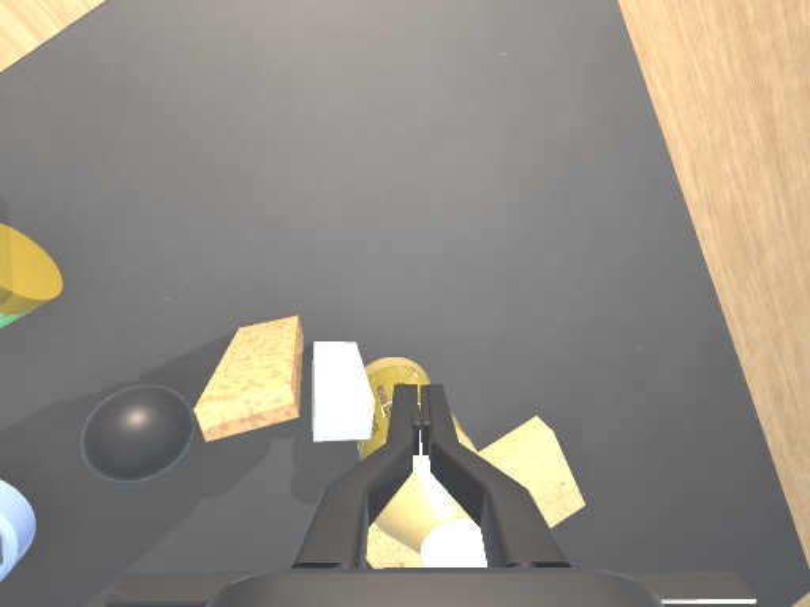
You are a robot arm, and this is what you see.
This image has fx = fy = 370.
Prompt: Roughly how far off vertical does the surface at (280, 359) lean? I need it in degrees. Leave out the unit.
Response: 0

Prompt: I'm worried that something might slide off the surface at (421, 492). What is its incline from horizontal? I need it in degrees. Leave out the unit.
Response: 57

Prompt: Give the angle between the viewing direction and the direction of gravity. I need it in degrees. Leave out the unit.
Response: 21

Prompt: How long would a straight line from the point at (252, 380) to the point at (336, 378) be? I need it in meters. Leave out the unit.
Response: 0.05

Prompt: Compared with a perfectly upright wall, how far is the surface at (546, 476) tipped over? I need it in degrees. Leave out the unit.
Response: 90

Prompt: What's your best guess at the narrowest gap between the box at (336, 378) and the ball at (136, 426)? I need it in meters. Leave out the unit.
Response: 0.08

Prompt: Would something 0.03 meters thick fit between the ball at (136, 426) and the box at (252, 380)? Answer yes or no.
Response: Yes

